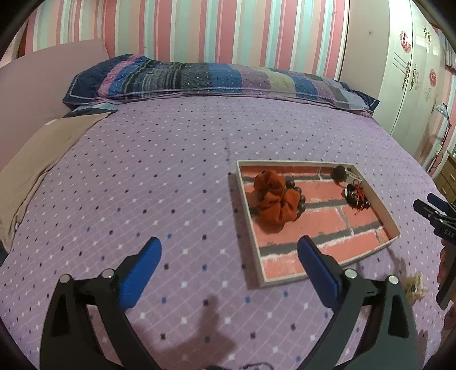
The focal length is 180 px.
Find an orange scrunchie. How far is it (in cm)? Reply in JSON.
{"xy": [278, 202], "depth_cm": 26.6}
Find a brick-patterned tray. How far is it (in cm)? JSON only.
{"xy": [342, 234], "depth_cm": 26.9}
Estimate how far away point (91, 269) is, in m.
0.186
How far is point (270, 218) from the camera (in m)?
0.263
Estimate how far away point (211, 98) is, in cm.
79.7
